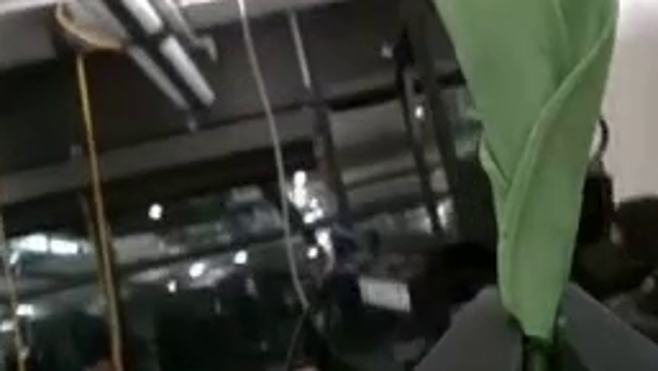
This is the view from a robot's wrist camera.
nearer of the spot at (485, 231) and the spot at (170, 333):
the spot at (485, 231)
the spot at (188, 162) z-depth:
484 cm
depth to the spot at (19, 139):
500 cm
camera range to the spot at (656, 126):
443 cm
